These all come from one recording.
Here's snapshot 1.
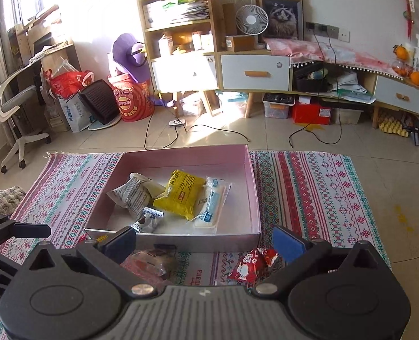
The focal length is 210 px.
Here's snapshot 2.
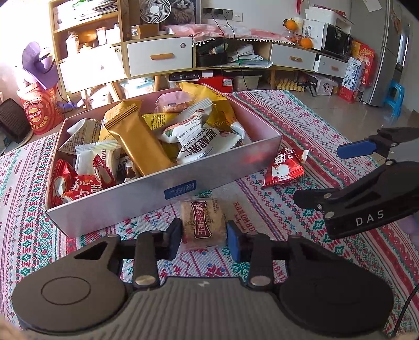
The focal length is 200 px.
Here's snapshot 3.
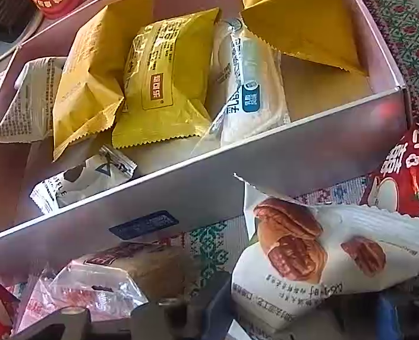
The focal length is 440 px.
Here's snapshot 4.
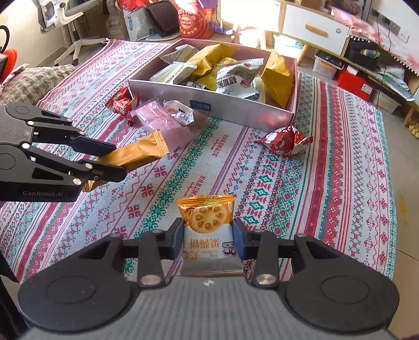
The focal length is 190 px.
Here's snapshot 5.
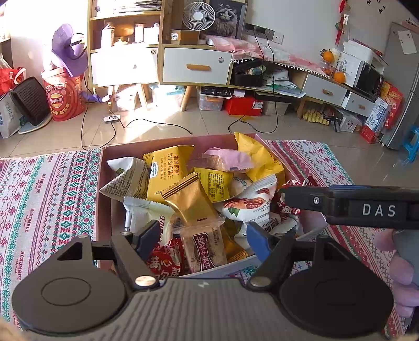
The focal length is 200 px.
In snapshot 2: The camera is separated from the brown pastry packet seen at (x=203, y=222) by 0.148 metres.
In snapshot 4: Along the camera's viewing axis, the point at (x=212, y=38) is 1.120 metres out.
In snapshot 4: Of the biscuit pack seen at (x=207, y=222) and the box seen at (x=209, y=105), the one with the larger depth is the box.
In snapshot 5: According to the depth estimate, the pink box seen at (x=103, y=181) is 0.211 metres from the camera.
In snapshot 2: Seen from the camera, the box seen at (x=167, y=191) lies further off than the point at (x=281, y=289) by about 0.120 metres.
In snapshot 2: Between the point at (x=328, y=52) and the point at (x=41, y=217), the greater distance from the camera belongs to the point at (x=328, y=52).
